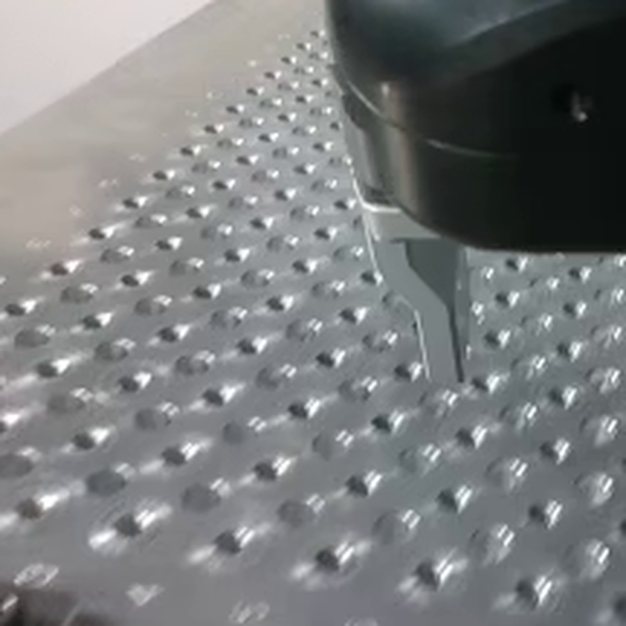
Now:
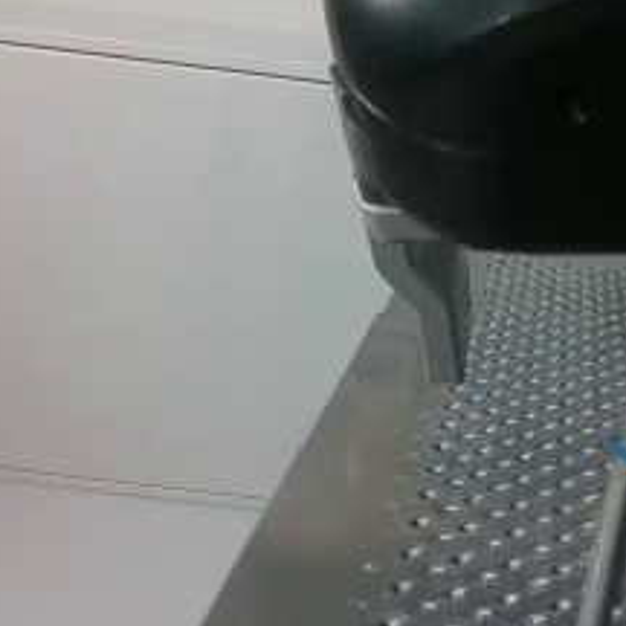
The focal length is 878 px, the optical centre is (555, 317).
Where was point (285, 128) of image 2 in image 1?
out of view
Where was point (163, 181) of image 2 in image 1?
out of view
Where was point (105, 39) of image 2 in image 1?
out of view
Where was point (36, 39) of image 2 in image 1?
out of view
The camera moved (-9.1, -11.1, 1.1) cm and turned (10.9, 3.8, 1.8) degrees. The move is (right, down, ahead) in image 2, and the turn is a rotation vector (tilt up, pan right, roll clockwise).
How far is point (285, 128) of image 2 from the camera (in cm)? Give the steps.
Same point in image 1: out of view, so can't triangulate
Depth by eye ≈ 118.5 cm
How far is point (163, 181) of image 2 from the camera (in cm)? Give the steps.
Same point in image 1: out of view, so can't triangulate
Depth by eye ≈ 121.6 cm
